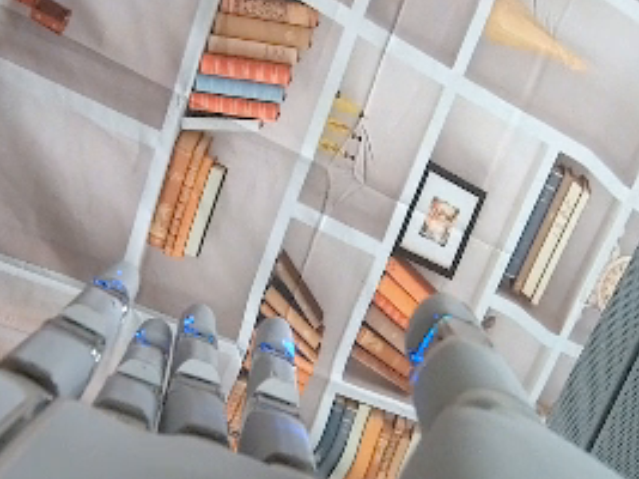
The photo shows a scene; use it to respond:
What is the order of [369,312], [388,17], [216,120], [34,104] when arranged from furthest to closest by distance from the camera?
[369,312] → [388,17] → [216,120] → [34,104]

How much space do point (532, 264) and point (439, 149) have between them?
0.206 m

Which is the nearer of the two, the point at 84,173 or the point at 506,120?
the point at 84,173

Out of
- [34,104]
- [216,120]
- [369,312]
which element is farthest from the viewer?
[369,312]

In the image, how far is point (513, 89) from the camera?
2.321 feet

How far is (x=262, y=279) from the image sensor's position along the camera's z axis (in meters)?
0.624

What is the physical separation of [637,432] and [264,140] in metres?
1.368

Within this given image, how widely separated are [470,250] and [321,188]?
21.7cm

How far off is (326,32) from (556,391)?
57.0cm

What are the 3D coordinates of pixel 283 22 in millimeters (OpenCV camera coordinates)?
(-43, -208, 590)

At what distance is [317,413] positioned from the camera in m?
0.680

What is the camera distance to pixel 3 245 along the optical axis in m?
0.503

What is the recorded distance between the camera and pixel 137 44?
1.752 feet

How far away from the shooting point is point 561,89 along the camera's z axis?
2.405 ft

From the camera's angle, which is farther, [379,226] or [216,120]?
[379,226]

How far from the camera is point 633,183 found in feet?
2.635

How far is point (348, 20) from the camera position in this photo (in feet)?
2.023

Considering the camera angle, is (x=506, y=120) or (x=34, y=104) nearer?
(x=34, y=104)

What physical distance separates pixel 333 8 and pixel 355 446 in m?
0.493

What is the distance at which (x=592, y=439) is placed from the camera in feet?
5.269

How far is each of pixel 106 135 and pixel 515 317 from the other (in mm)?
570

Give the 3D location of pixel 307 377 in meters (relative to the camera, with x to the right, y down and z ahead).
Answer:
(-0.017, 0.162, 0.666)

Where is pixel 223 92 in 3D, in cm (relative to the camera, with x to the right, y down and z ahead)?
(-10.5, -14.3, 57.5)
